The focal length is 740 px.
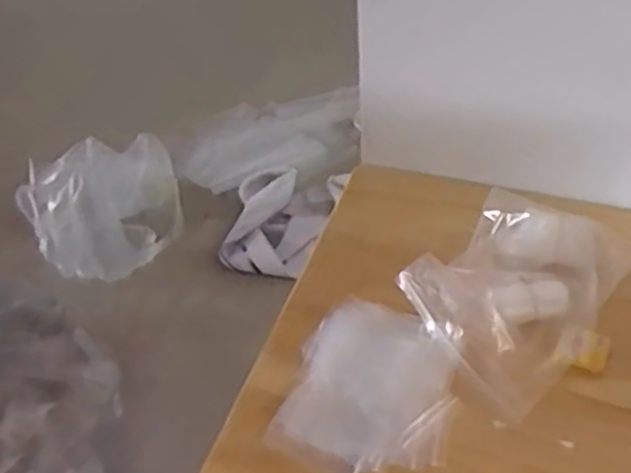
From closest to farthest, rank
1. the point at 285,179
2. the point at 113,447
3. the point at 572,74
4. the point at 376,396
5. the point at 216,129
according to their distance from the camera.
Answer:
the point at 376,396, the point at 572,74, the point at 113,447, the point at 285,179, the point at 216,129

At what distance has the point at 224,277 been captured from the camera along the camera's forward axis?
5.077ft

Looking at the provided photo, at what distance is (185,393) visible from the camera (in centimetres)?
135.7

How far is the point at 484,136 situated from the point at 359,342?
33.6 centimetres

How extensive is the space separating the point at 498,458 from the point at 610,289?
22.3 cm

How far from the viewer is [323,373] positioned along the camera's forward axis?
2.358ft

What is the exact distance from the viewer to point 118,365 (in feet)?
4.338

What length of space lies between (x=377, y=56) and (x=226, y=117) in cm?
112.5

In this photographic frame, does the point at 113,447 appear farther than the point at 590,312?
Yes

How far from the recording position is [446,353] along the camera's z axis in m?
0.708

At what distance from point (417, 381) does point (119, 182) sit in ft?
3.278

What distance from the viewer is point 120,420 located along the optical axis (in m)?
1.270

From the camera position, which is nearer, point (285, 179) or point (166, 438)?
point (166, 438)

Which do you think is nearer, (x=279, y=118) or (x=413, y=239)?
(x=413, y=239)

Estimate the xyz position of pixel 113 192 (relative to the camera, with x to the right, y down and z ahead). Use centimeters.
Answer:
(-40.4, -9.1, 153.0)

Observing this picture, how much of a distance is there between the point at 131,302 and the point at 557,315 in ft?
3.080

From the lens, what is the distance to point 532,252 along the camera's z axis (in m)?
0.792

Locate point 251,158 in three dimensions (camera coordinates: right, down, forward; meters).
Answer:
(-0.149, -0.185, 1.769)

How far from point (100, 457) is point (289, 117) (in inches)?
40.56

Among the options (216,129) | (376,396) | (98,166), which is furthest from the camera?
(216,129)

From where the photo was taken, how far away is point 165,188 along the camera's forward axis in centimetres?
161.7

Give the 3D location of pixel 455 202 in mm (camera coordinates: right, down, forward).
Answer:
(170, -42, 891)

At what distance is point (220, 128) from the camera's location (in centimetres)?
189.5
